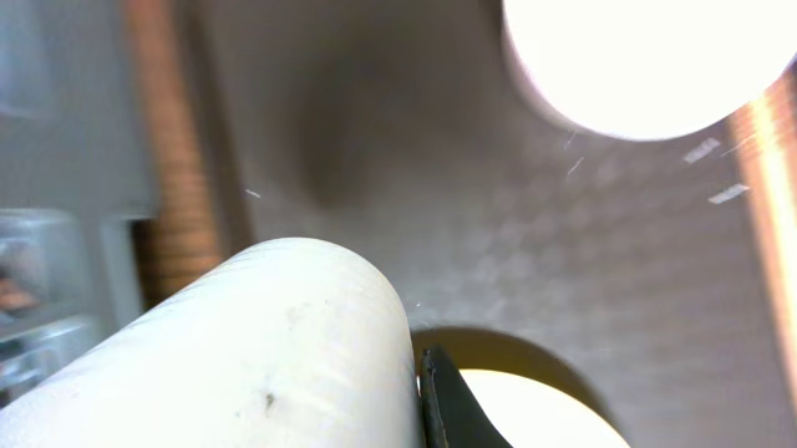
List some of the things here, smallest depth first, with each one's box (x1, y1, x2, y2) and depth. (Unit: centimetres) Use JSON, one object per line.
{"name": "white bowl", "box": [504, 0, 797, 141], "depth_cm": 16.1}
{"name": "white bowl", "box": [461, 370, 629, 448], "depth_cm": 19.6}

